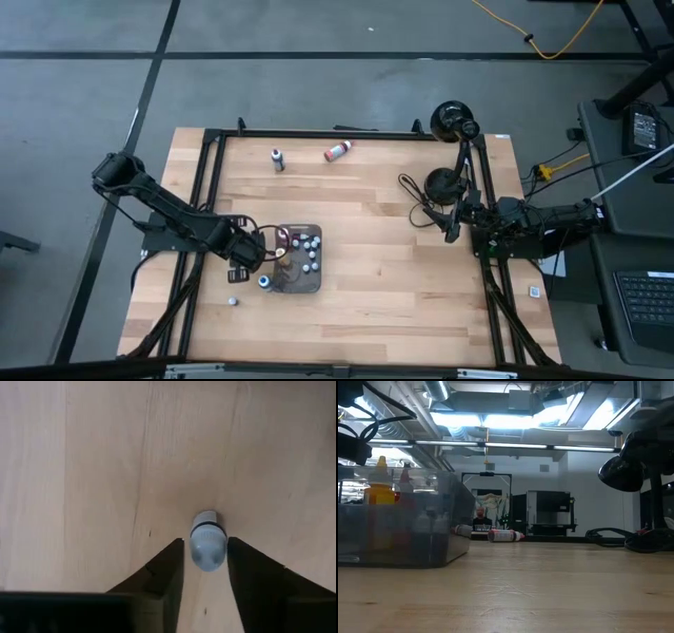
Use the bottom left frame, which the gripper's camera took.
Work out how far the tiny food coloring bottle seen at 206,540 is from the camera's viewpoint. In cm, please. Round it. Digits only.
10

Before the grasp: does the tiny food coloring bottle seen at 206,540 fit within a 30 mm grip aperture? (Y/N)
Y.

